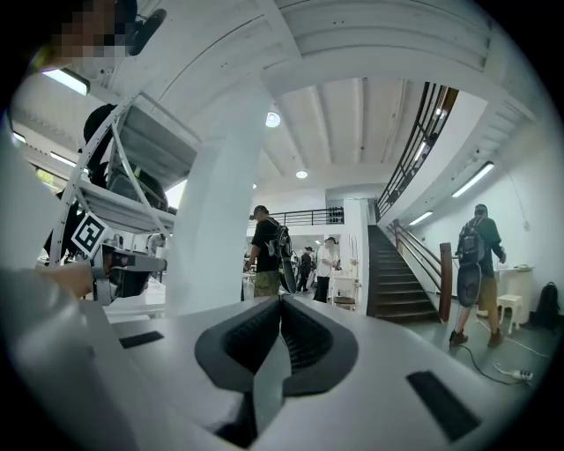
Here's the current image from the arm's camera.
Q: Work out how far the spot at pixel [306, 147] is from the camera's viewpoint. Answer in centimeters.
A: It's 560.0 centimeters away.
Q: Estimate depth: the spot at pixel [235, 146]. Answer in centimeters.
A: Maybe 54.3 centimeters.
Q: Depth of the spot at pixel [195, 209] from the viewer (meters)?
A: The spot at pixel [195, 209] sits about 0.424 meters away.
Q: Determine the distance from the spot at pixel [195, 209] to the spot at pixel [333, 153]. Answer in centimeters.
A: Estimated: 703.0 centimeters.
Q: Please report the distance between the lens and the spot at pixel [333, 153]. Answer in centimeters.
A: Depth: 581.9 centimeters.
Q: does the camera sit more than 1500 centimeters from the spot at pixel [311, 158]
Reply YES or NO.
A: NO
